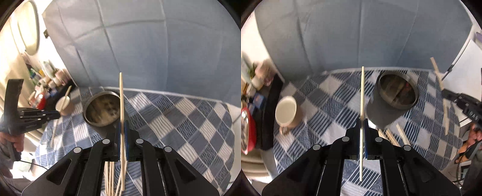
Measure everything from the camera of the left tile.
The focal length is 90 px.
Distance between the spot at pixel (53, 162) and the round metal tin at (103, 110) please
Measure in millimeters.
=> Roughly 372 millimeters
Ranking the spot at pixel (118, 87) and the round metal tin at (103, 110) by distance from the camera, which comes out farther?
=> The spot at pixel (118, 87)
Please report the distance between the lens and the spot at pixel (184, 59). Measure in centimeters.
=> Roughly 23.3 centimeters
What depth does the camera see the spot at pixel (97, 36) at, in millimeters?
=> Roughly 283 millimeters
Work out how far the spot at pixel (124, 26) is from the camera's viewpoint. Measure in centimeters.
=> Roughly 22.8 centimeters
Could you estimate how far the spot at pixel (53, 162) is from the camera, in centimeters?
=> Roughly 26.8 centimeters
